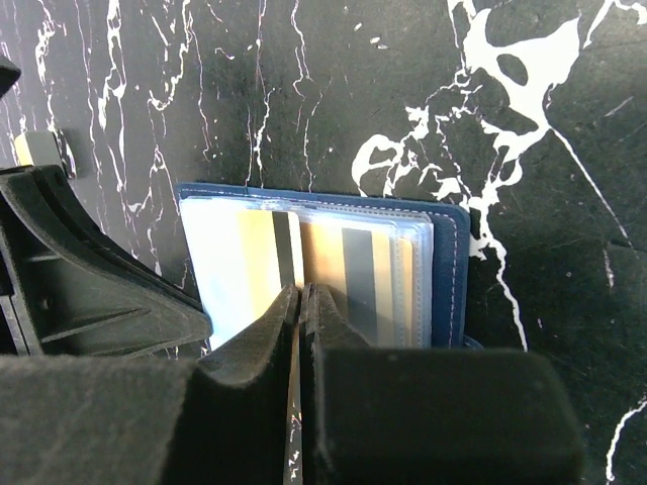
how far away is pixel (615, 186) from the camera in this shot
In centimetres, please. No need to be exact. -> 9
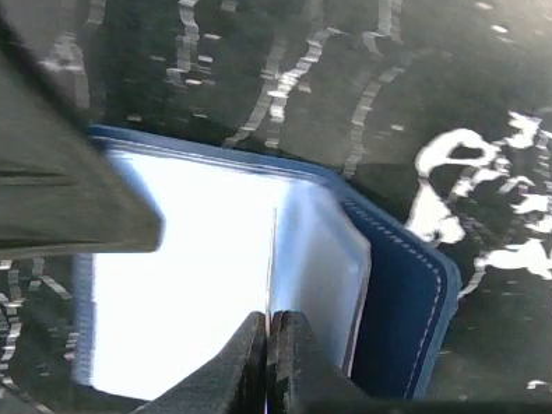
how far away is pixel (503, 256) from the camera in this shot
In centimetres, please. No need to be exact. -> 17
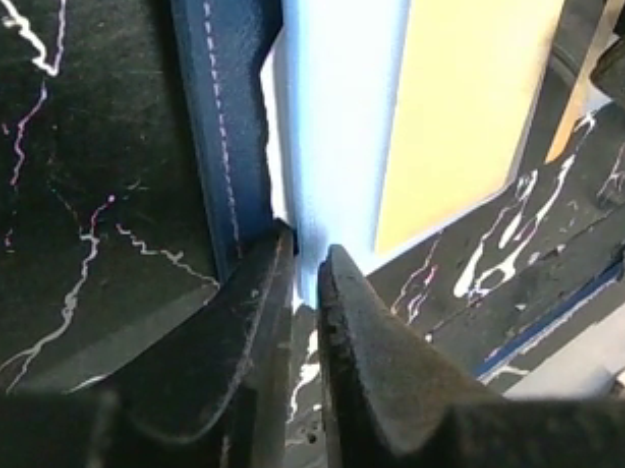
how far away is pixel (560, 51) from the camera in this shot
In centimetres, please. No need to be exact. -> 15
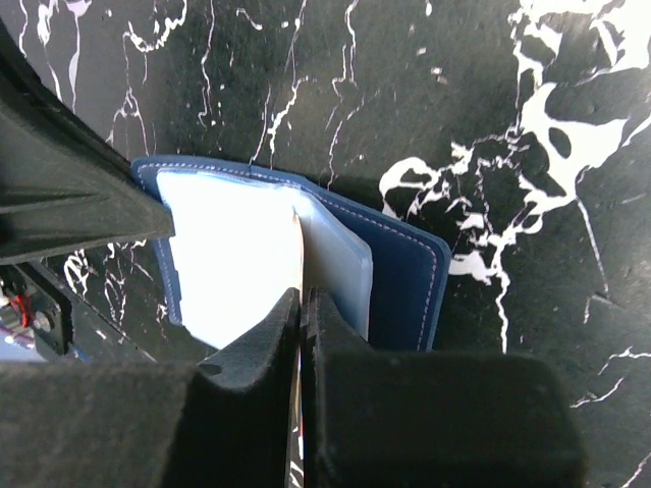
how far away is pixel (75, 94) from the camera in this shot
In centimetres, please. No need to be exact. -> 22
